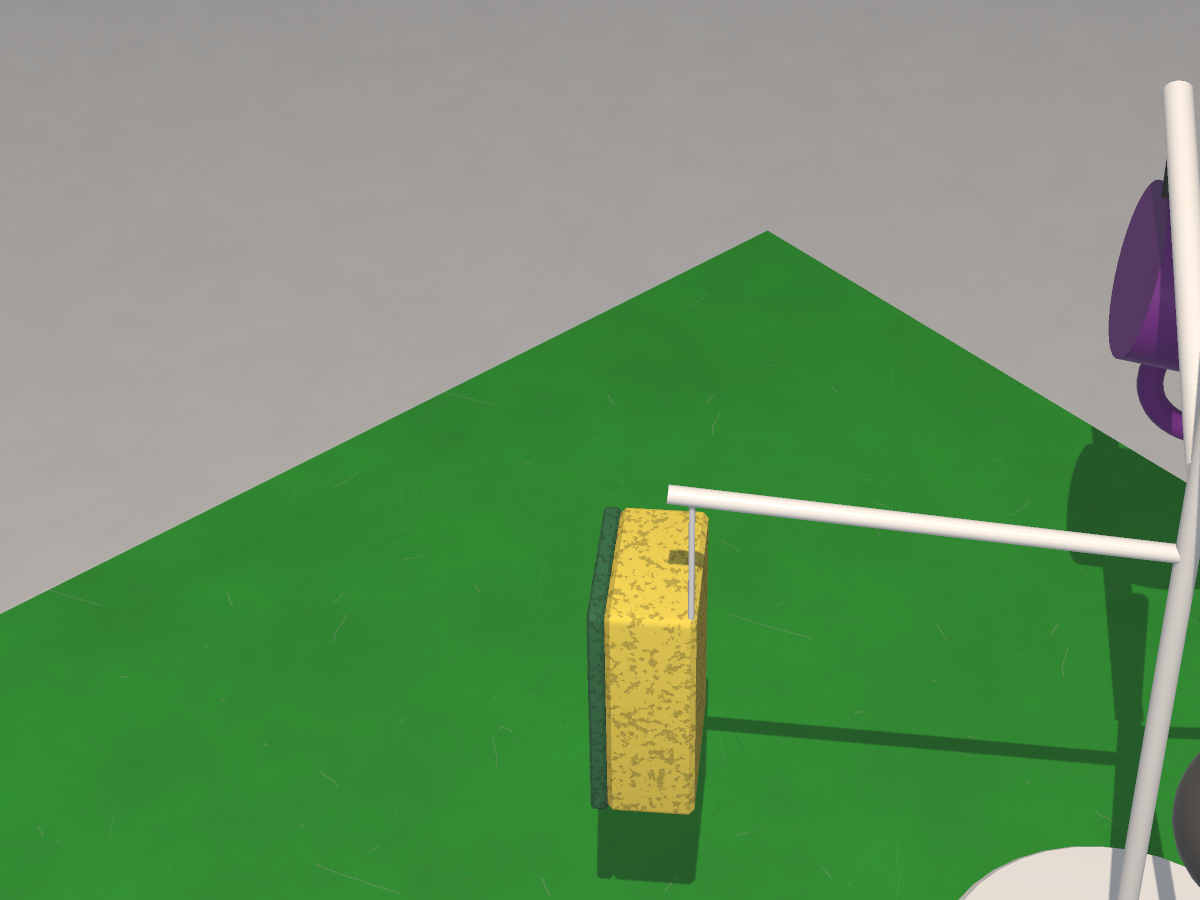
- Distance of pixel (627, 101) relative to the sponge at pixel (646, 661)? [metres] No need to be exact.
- Around 2.13 m.
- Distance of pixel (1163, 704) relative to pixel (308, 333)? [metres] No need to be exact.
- Around 1.81 m.
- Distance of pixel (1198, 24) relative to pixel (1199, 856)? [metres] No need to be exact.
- Around 2.56 m.
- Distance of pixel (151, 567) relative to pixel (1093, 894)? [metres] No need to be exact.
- Around 0.46 m.
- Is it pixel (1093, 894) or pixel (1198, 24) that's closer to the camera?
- Pixel (1093, 894).
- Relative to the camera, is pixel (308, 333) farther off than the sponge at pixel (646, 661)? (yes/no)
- Yes.
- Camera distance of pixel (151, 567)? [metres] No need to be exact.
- Around 1.15 m.
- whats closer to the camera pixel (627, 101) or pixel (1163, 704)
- Pixel (1163, 704).
